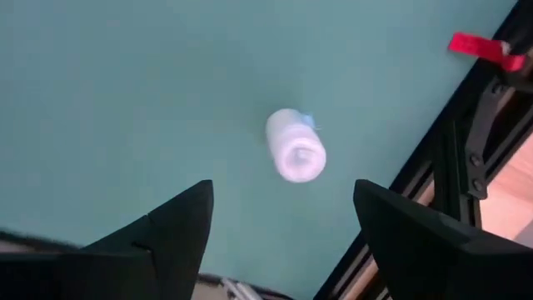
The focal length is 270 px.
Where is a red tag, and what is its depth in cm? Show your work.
Pixel: (482, 48)
Edge pixels: (485, 59), (492, 39)
Span in pixels = √((492 - 485)² + (59 - 39)²) = 21 px
Physical span ≈ 1.4 cm
Distance = focal length × physical span / span in pixels = 270 × 1.4 / 21 = 18.0 cm
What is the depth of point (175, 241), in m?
0.069
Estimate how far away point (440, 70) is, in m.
0.204
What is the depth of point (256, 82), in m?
0.204
